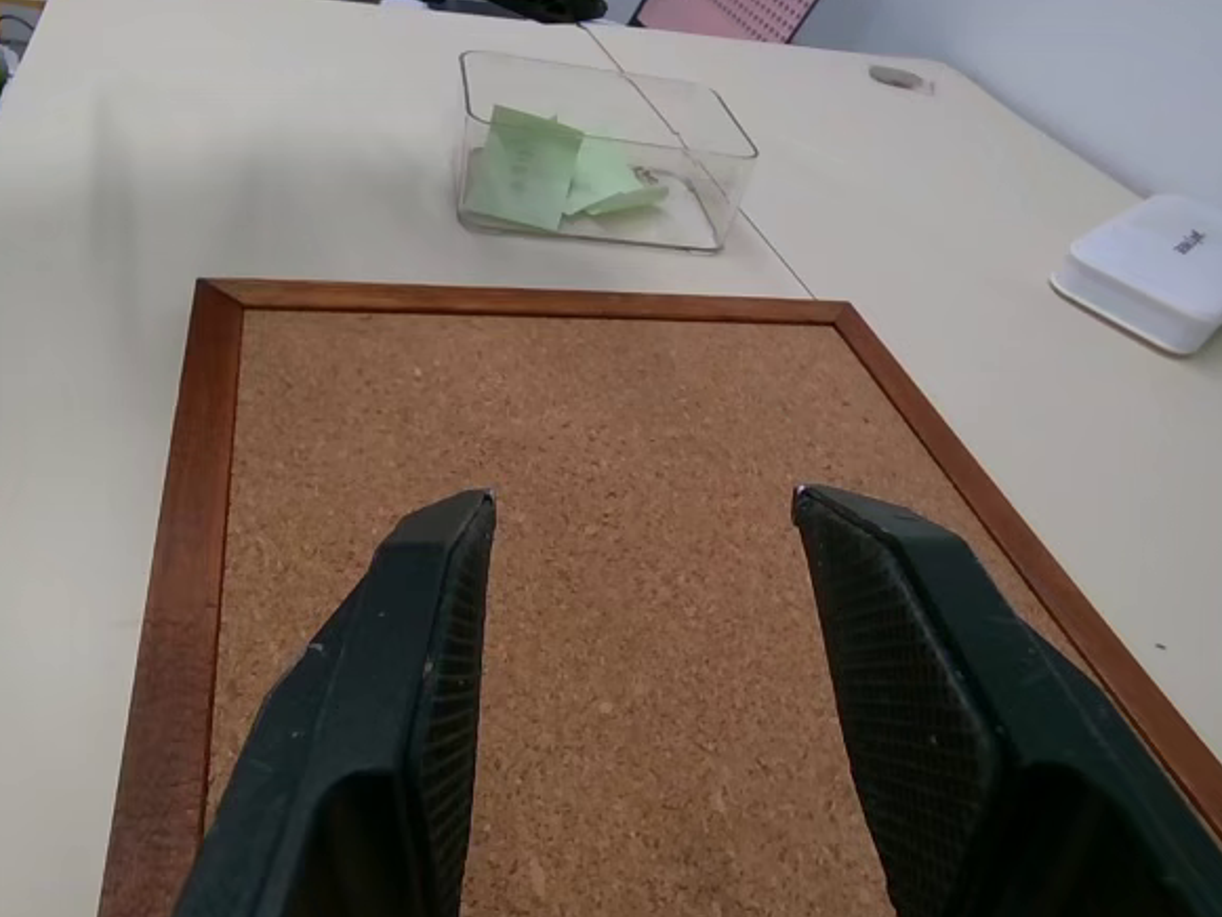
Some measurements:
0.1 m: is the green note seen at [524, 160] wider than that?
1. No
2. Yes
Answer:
1
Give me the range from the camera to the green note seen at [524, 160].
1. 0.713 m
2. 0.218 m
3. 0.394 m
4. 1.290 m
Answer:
3
